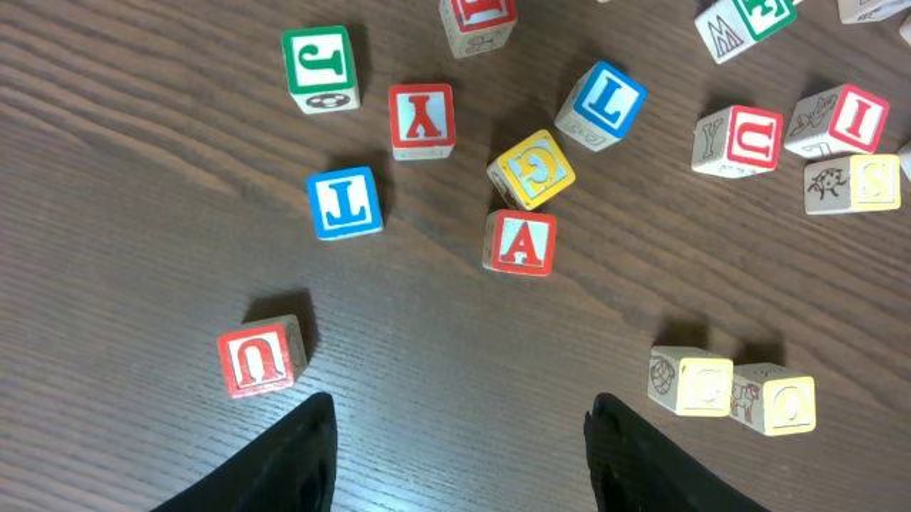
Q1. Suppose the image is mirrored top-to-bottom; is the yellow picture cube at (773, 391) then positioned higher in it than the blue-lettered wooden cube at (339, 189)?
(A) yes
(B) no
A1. A

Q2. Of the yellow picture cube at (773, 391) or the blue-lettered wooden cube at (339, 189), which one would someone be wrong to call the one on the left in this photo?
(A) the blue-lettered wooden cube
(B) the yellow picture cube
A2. B

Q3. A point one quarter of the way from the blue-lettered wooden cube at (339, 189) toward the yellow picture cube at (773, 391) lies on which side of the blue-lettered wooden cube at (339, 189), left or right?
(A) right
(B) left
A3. A

